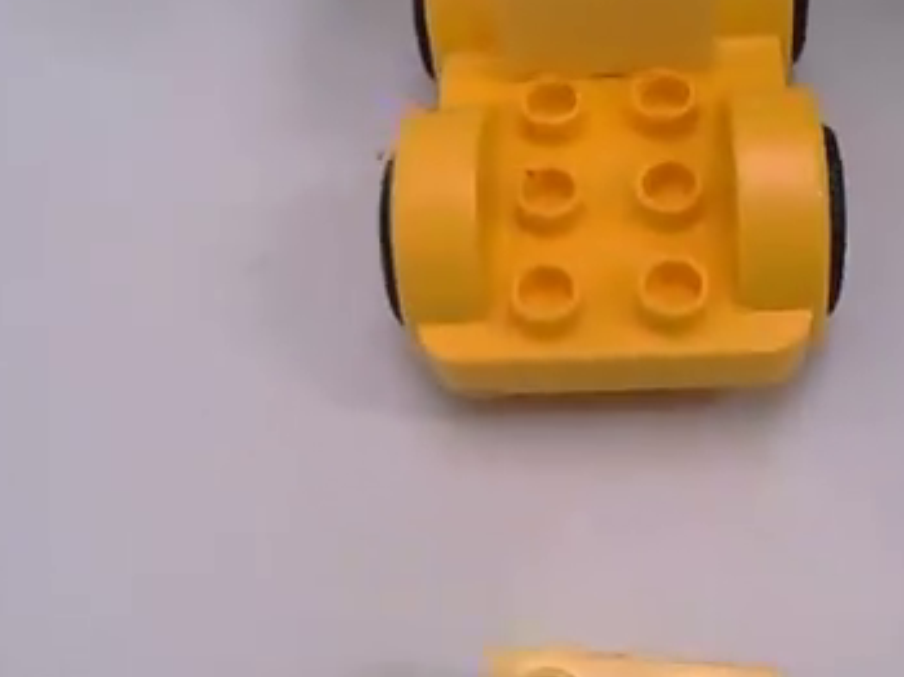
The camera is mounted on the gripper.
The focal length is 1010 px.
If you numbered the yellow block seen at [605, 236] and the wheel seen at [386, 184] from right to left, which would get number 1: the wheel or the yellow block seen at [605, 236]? the yellow block
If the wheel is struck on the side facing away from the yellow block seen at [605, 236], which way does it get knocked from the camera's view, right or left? right
